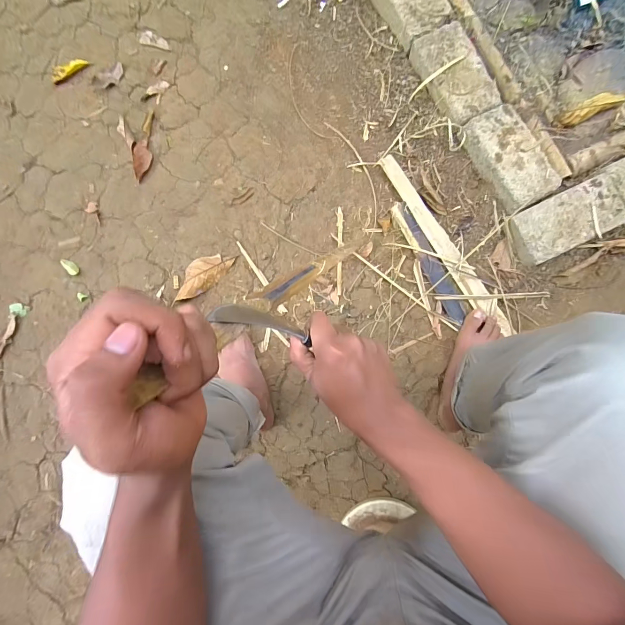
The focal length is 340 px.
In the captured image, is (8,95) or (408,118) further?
(8,95)

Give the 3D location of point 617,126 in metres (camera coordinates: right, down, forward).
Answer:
(0.640, -0.388, 0.714)

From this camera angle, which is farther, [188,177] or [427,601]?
[188,177]

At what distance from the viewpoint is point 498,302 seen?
0.693 metres

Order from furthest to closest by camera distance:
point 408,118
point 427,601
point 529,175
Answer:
point 408,118 → point 529,175 → point 427,601

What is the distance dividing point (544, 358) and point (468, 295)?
1.335 feet

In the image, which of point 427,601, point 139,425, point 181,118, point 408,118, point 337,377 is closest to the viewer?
point 139,425

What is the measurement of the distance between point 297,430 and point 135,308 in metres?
0.618

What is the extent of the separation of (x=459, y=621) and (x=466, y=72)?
922mm

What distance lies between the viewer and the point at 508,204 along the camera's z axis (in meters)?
0.695

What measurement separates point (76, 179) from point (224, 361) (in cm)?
62.2

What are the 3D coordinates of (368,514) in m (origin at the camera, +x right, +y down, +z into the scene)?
(0.112, 0.404, 0.668)

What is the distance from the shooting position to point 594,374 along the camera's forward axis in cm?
25.7

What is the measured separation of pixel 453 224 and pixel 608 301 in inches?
13.97

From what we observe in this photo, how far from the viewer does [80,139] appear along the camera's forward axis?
2.926ft

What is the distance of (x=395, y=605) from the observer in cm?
34.6

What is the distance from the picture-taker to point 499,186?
702mm

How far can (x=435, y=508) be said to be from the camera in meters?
0.283

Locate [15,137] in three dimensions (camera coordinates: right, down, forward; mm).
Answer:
(-789, -462, 924)

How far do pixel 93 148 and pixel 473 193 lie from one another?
36.60 inches

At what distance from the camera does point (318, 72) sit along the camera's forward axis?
0.841 meters

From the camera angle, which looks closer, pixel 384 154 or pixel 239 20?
pixel 384 154

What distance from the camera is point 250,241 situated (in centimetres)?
79.7
